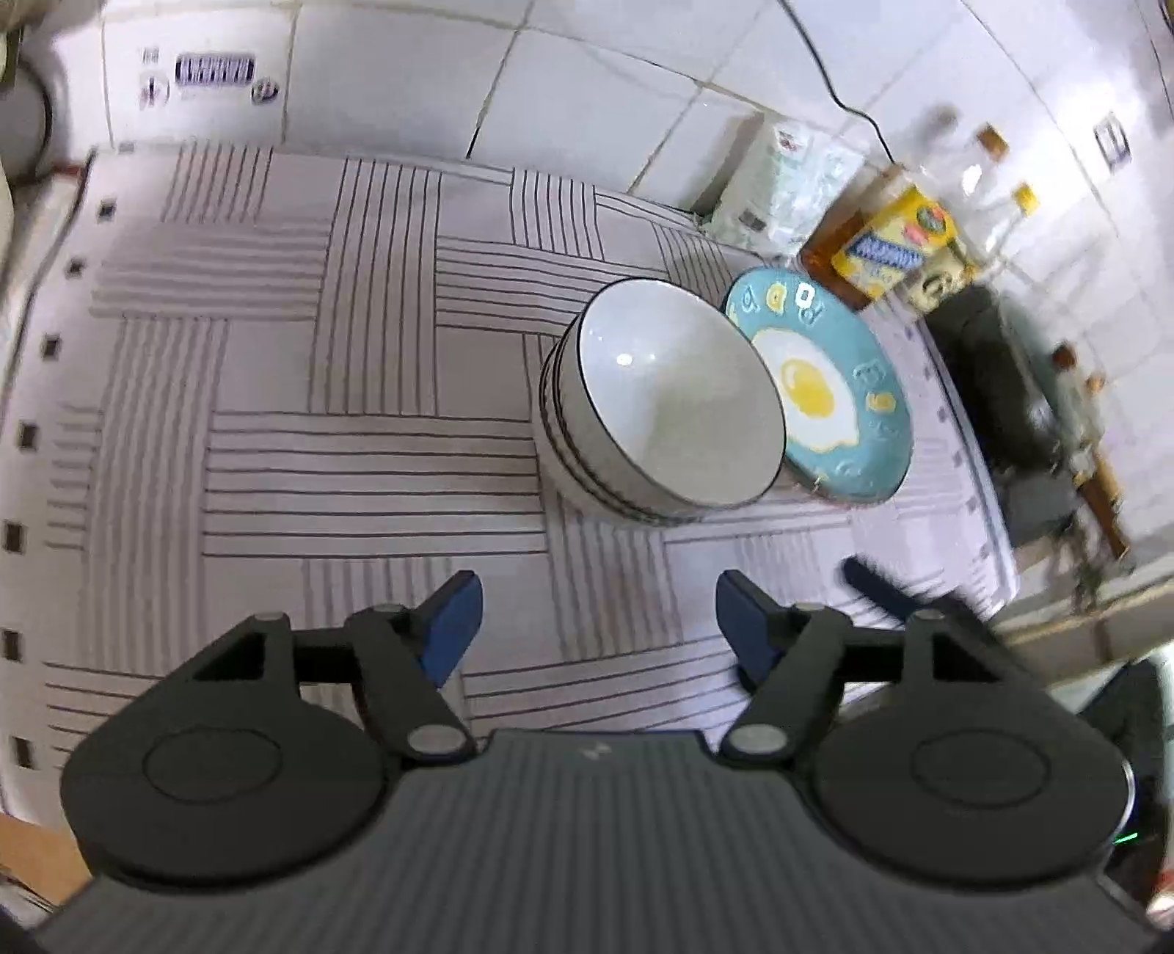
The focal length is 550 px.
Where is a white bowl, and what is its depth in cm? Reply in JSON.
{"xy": [719, 442], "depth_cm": 26.9}
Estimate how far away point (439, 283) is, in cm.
32.5
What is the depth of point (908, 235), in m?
0.435
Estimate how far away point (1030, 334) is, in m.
0.580
